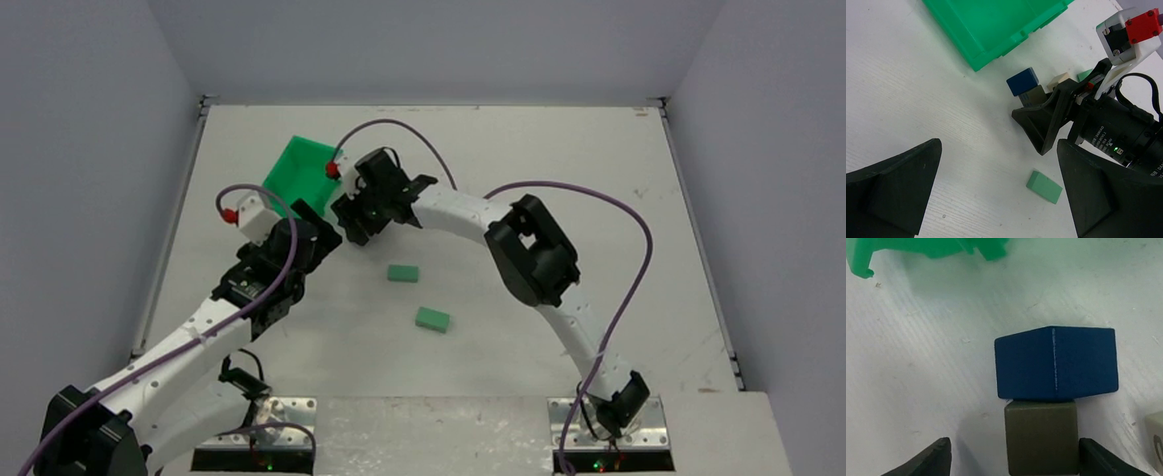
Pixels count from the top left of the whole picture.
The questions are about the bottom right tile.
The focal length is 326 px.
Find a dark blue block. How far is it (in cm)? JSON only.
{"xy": [1054, 363], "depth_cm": 13.1}
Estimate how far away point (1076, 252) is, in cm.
15.1
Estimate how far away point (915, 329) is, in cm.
16.3
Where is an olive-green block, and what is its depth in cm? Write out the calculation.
Position in the image: (1042, 436)
Endpoints: (1040, 402), (1043, 475)
Size in pixels = √((1043 - 1040)² + (475 - 402)²) = 73 px
Actual size ≈ 3.0 cm
Depth = focal length × actual size / size in pixels = 326 × 3.0 / 73 = 13.4 cm
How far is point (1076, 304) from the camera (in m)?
0.153
